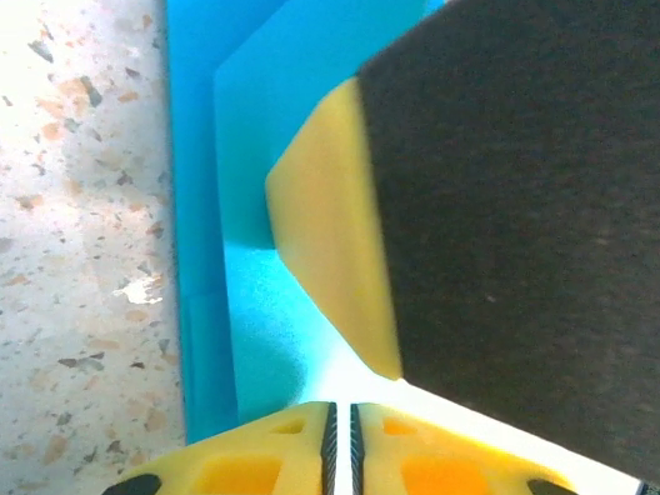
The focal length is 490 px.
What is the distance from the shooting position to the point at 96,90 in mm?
79

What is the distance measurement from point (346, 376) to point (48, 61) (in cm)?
8.8

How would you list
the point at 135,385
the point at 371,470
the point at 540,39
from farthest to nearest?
the point at 135,385
the point at 371,470
the point at 540,39

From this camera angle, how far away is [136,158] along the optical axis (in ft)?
0.28

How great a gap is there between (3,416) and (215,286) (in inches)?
1.52

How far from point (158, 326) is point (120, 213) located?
0.02 meters

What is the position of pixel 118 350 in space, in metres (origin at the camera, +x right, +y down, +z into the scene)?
(-0.036, 0.018, 0.084)

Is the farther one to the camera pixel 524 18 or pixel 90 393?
pixel 90 393

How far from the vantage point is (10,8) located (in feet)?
0.23

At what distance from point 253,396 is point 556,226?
0.240ft

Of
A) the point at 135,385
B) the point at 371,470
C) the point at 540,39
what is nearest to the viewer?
the point at 540,39

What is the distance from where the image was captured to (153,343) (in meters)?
0.09

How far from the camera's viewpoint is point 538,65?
0.138ft

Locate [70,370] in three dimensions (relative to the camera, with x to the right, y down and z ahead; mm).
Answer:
(-42, 20, 78)

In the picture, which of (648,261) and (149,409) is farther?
(149,409)

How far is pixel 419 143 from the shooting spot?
0.163 ft

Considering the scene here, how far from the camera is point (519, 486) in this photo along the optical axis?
0.06 m

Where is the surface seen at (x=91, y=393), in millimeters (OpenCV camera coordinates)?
(-39, 24, 81)

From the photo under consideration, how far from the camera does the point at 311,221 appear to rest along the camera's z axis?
0.224ft

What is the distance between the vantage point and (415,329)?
0.184 feet

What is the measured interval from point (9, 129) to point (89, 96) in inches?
0.51

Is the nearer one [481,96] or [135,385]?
[481,96]
